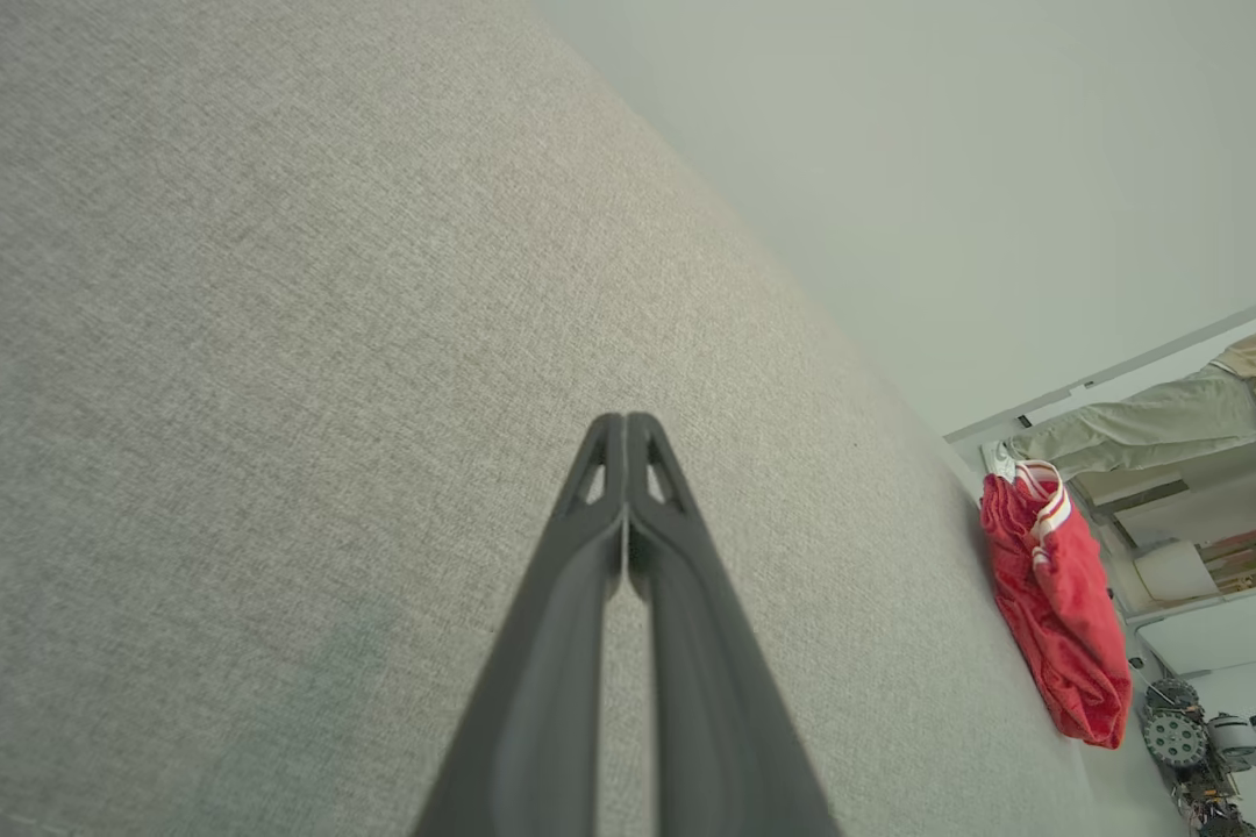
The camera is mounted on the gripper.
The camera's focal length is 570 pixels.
> Tell me how far it is between the garment at (1191, 416) and the red fabric at (1047, 553).
[A] 2.92 metres
[B] 5.87 metres
A
